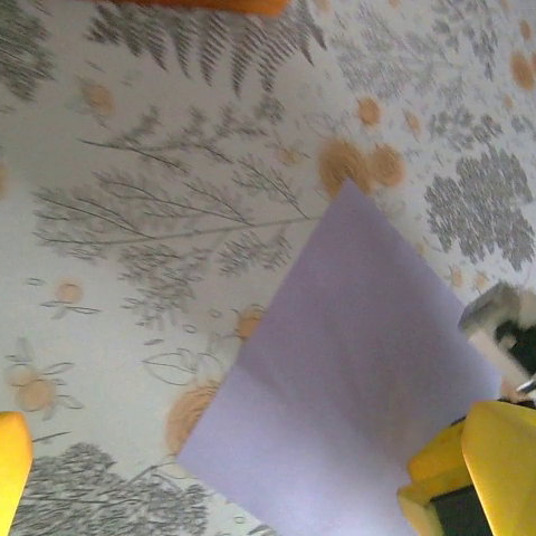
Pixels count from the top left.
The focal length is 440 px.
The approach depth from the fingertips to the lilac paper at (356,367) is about 13.6 centimetres.
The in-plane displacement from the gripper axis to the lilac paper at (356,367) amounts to 6.8 centimetres to the right and 9.3 centimetres down.
